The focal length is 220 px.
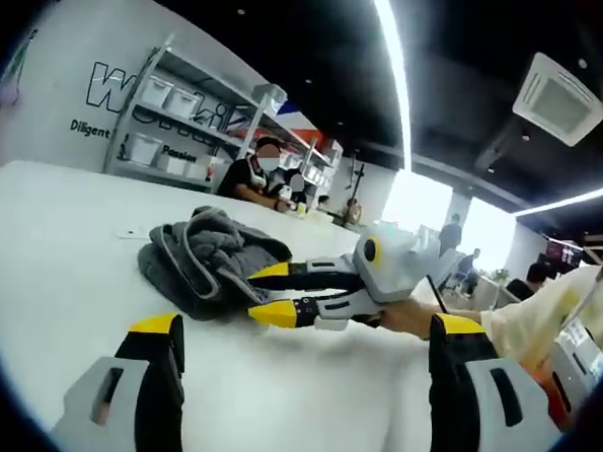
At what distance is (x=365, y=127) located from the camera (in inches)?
169.85

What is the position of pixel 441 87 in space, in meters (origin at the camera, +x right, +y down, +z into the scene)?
(1.916, -1.904, 2.026)

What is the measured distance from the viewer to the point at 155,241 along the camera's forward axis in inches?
8.98

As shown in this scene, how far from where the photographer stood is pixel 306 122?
4.563 metres

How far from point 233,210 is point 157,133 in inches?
80.53

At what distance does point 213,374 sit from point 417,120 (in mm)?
4310

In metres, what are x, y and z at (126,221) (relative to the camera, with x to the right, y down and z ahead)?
(-0.349, -0.008, 0.323)

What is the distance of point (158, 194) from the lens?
2.111 feet

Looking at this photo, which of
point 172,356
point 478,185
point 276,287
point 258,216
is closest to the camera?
point 172,356

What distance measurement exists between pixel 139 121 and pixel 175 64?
75.0 centimetres

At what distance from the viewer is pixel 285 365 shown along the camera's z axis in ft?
0.579

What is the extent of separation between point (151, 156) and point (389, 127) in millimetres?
4286

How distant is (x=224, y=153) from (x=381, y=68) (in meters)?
2.577

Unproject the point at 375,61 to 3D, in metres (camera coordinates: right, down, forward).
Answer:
(0.958, -2.158, 2.081)

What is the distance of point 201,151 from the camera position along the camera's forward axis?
8.568 feet

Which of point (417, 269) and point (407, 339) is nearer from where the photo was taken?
point (417, 269)

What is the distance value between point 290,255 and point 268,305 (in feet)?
0.513

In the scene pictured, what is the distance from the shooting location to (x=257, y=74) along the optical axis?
2.818m

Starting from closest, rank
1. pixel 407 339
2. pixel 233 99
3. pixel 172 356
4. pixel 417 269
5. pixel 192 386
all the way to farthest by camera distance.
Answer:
1. pixel 172 356
2. pixel 192 386
3. pixel 417 269
4. pixel 407 339
5. pixel 233 99

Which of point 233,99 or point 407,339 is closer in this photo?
point 407,339

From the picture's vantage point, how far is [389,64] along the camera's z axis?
204.9 centimetres

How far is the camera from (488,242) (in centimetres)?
408.6

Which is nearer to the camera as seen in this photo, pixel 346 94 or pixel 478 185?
pixel 346 94
